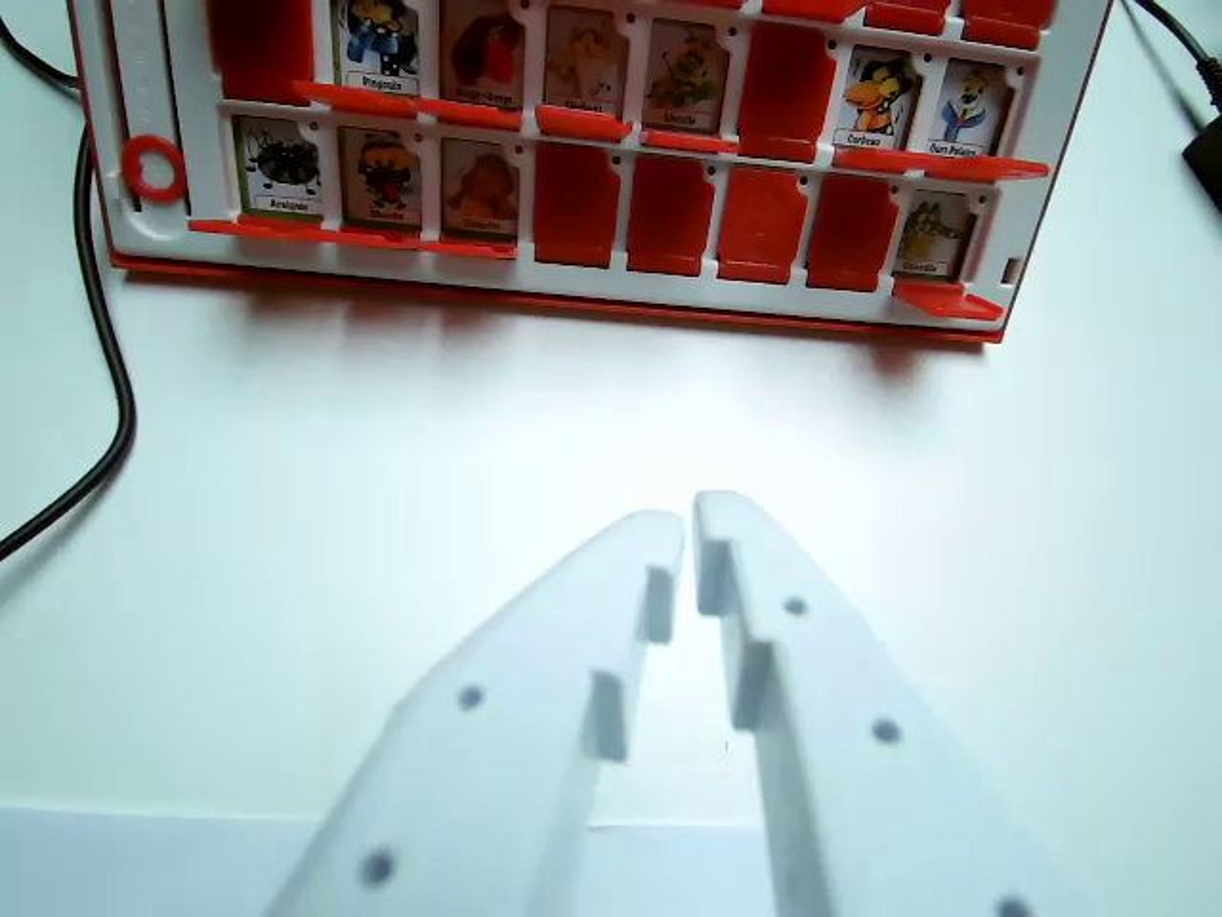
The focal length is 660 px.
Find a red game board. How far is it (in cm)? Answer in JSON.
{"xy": [573, 134], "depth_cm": 20.5}
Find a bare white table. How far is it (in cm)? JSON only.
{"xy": [384, 478], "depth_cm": 20.6}
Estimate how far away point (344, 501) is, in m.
0.20
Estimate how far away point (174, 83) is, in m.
0.20
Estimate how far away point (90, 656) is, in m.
0.18
